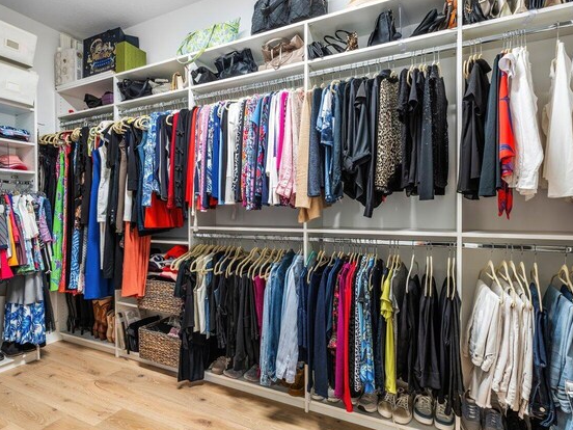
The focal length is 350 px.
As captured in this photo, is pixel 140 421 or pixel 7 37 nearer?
pixel 140 421

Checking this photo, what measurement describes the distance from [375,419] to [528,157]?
1.59 m

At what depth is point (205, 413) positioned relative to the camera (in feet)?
6.92

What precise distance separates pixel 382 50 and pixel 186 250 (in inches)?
79.8

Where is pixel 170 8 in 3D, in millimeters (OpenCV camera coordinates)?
(-1039, -1845, 3088)

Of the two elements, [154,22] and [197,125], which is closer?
[197,125]

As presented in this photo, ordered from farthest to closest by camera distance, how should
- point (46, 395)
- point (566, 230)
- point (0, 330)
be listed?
point (0, 330) > point (46, 395) > point (566, 230)

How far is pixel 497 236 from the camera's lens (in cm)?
173

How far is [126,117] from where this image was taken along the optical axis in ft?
9.48

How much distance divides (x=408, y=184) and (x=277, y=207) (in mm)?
1116

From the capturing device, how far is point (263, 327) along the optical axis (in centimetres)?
209

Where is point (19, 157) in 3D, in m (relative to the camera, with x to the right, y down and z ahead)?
(-2.31, -0.50, 2.92)

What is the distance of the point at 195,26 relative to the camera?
302 centimetres

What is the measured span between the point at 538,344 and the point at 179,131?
237 centimetres

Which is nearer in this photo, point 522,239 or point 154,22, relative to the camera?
point 522,239

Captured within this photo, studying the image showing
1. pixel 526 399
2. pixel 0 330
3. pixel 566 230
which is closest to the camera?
pixel 526 399

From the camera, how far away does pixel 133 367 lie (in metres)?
2.72

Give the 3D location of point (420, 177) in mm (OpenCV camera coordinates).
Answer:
(658, -186, 1725)

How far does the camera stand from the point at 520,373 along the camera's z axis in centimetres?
164

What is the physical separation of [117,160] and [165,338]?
1.41m

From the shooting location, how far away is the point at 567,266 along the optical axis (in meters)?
1.87

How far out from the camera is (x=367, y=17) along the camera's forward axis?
2125 millimetres

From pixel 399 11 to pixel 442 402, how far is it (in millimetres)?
2157
